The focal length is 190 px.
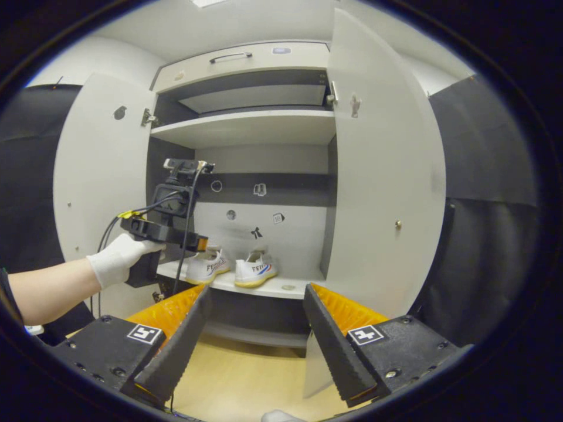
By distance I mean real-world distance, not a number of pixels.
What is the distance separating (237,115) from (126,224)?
0.329 m

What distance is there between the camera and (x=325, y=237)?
1.983 feet

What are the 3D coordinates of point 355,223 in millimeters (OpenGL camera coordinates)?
(106, -19, -253)

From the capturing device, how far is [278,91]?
1.536 ft

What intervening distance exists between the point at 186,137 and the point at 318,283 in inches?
24.10

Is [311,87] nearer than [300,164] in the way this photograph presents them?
Yes

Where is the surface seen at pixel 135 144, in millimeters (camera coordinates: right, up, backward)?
(-353, 195, -330)

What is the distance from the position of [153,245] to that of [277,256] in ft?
1.582

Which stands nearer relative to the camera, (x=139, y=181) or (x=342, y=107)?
(x=342, y=107)

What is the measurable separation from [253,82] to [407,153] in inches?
18.94

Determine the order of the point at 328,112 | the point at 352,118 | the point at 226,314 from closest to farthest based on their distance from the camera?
the point at 352,118, the point at 328,112, the point at 226,314

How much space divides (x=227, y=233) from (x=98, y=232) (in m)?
0.464

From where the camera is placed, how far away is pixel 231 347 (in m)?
0.471

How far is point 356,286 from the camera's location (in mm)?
212

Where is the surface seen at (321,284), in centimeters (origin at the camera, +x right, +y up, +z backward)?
(11.5, -22.7, -47.2)

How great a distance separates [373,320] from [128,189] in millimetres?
506

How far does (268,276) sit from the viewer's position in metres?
0.472

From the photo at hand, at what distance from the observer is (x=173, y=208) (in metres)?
0.266

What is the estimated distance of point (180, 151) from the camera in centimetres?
54.3

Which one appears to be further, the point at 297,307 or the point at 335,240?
the point at 297,307

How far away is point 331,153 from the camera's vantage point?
537mm

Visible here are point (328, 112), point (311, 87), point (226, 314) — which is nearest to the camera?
point (328, 112)

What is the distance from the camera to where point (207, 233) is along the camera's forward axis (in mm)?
679
